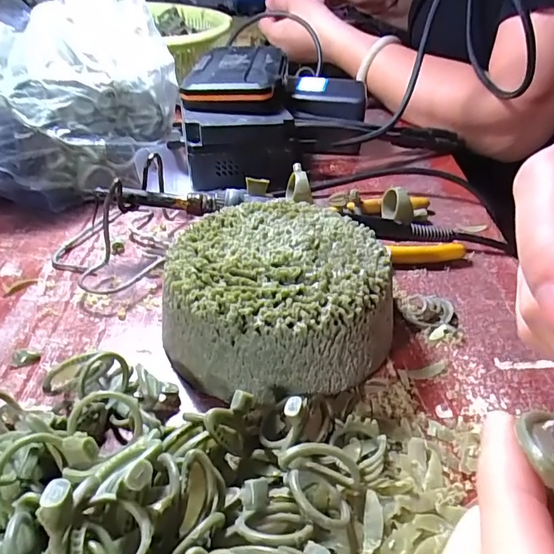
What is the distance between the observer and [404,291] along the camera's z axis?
253 millimetres

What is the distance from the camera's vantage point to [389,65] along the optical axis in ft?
1.575

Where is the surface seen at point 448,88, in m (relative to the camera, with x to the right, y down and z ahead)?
(0.160, -0.176, 0.425)

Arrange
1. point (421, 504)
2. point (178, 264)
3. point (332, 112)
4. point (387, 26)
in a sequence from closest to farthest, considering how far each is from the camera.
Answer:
1. point (421, 504)
2. point (178, 264)
3. point (332, 112)
4. point (387, 26)

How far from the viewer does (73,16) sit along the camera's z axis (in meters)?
0.389

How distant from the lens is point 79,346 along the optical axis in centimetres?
21.8

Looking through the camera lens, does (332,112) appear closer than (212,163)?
No

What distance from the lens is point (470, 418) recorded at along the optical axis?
18.5 cm

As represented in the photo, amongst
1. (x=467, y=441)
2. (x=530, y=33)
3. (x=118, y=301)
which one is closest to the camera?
(x=467, y=441)

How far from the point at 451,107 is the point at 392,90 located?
0.101 metres

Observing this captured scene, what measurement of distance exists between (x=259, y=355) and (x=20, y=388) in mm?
109

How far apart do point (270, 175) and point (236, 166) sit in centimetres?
2.6

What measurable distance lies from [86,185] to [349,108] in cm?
21.5

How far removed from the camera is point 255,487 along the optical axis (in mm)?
147

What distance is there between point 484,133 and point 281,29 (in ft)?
0.818

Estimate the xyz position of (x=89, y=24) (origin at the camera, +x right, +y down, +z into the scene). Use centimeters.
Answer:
(-15.8, -21.3, 38.5)

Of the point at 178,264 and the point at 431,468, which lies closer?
the point at 431,468

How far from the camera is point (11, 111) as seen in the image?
11.09 inches

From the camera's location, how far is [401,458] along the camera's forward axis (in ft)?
0.558

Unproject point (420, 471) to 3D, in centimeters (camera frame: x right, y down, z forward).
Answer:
(5.2, 7.0, 16.4)

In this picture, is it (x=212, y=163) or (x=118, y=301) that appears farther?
(x=212, y=163)

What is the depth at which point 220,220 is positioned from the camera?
0.222 m

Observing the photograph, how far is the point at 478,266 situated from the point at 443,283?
0.031 meters
